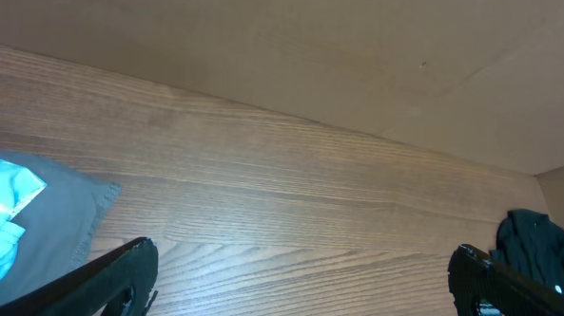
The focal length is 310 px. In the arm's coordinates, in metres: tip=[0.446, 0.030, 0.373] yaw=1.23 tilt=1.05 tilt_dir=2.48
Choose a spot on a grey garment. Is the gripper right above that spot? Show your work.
Grey garment: pixel (60, 219)
Where the gripper would land: (159, 301)
Gap right in the picture ≈ -0.120 m
Gap up in the picture ≈ 0.071 m
Picture right, in the arm's axes = (cos(yaw), sin(yaw)) = (cos(1.23), sin(1.23)) = (0.334, 0.942)
Picture up, in the arm's axes = (-sin(yaw), cos(yaw)) = (-0.942, 0.334)
Move = gap right × picture right + gap up × picture up = -0.120 × (0.334, 0.942) + 0.071 × (-0.942, 0.334) = (-0.107, -0.089) m
Goal = tip + move = (0.446, 0.030) + (-0.107, -0.089) = (0.339, -0.059) m
Distance to move = √((-0.107)² + (-0.089)²) = 0.139 m
Lined up (within 0.02 m)? 0.139 ≥ 0.02, so no
